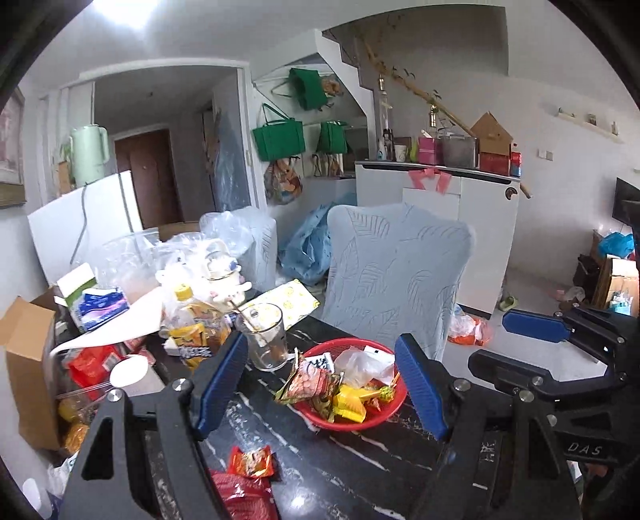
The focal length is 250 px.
Give me the depth of the surface at (319, 85). Measure in m. No need to be exact. Digits only.
1.8
Report the depth value at the surface at (246, 158). Measure in m. No need to be exact. Digits only.
1.8
How far away from the viewer does the surface at (305, 201) sit, in m? No need to be exact. Digits only.
2.2
Any idea how far the surface at (305, 201) is from the surface at (251, 262), in m? No need to be exact. Digits only.
1.6
How far away from the viewer does the surface at (305, 271) sit, in m? No need to be exact. Digits only.
1.8
Which has the larger distance to the camera, the surface at (160, 186) or the surface at (198, 384)?
surface at (160, 186)
So how far is the surface at (160, 186) from the surface at (305, 271), in m? No need to be exact. Digits only.
2.9
how far away is the surface at (251, 262) from the camera in this shot
Measure in m. No need to be exact. Digits only.
0.7
